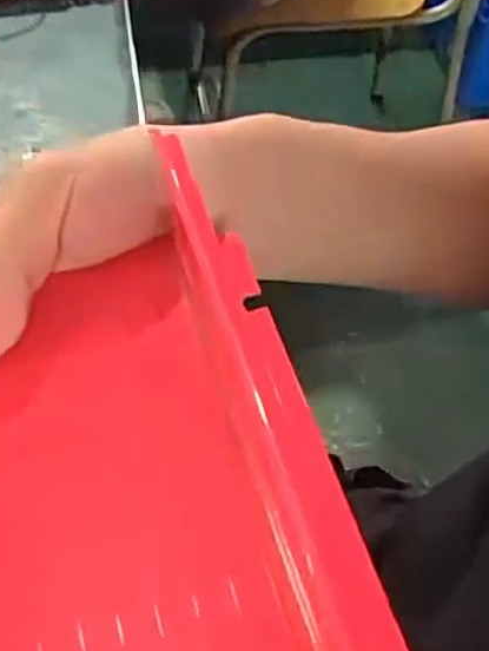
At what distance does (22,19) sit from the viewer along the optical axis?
0.65m

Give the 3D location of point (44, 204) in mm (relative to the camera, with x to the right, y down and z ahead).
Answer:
(-61, -37, 233)

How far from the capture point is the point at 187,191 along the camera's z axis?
0.727ft

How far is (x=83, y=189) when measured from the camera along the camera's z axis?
0.23 meters

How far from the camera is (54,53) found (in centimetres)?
61.7

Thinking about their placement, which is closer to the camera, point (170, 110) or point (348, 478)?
point (348, 478)

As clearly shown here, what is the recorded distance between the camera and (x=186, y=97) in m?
1.81

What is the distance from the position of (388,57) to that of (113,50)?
1221mm

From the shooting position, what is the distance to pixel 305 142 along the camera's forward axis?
302 mm

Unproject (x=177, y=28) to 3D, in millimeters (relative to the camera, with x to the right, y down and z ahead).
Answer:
(-128, -559, 1459)

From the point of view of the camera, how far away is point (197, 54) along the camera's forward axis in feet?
5.20

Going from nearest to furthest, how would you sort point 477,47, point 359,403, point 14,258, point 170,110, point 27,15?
point 14,258, point 27,15, point 359,403, point 477,47, point 170,110

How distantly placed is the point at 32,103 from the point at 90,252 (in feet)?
1.28

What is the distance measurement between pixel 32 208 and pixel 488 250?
0.715 ft

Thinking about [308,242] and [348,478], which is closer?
[308,242]

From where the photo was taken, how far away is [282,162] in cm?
29.4

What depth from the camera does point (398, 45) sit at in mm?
1728

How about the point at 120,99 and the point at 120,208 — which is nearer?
the point at 120,208

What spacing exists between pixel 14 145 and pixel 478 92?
3.901 feet

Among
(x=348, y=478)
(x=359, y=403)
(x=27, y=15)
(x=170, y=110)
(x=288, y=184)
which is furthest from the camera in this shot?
(x=170, y=110)

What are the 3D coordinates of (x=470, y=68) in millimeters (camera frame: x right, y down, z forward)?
(423, -480, 1471)

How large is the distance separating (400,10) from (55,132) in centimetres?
77.4

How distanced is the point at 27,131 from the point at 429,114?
60.20 inches
